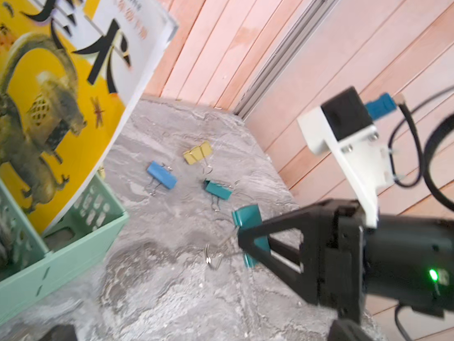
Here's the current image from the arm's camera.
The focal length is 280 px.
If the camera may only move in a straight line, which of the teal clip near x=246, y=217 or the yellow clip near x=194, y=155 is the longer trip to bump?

The yellow clip.

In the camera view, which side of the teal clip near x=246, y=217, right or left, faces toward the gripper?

Left.

